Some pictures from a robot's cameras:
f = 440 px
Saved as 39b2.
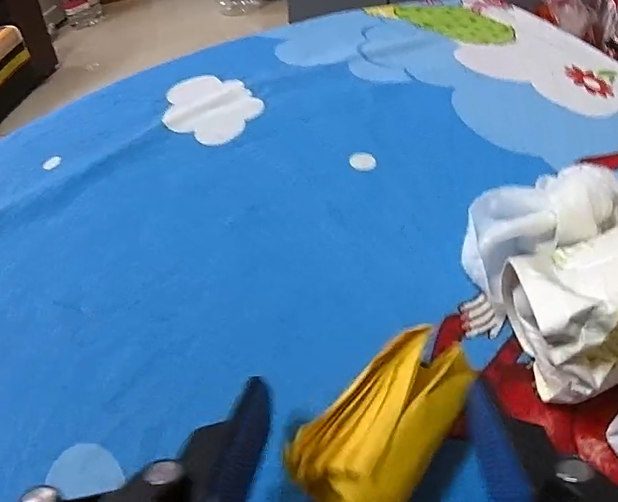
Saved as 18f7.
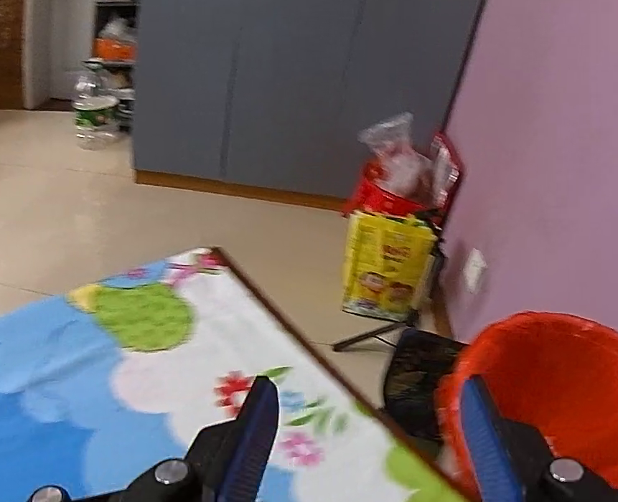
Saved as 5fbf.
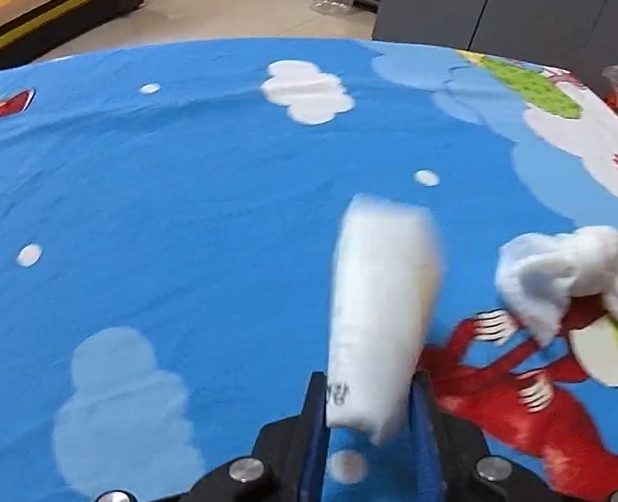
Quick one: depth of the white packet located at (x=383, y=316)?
Estimated at 120 mm.

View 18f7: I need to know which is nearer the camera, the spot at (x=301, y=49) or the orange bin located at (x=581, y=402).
It looks like the orange bin located at (x=581, y=402) is nearer.

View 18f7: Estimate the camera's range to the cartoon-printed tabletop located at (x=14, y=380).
Approximately 289 mm.

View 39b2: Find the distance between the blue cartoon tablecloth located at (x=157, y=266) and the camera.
179 mm.

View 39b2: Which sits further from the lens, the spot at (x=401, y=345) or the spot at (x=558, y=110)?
Probably the spot at (x=558, y=110).

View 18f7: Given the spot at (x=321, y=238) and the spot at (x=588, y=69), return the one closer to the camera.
Looks like the spot at (x=588, y=69).

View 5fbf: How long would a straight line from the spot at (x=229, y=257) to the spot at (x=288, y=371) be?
58 mm or so.

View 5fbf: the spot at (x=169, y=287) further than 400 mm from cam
No

